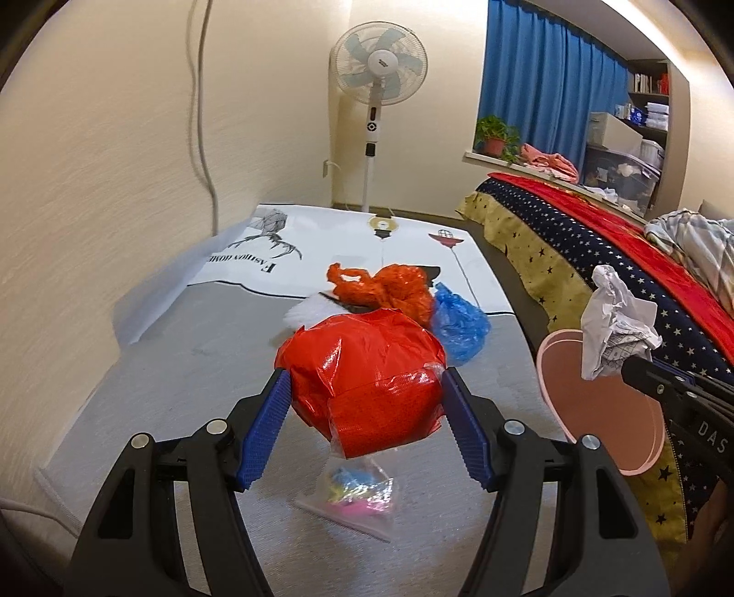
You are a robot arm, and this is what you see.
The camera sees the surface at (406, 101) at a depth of 49.1in.
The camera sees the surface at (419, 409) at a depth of 4.3in.
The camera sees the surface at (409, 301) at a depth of 12.7in.
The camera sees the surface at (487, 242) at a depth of 38.3in.
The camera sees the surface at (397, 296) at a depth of 12.9in.
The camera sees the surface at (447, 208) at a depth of 63.2in.
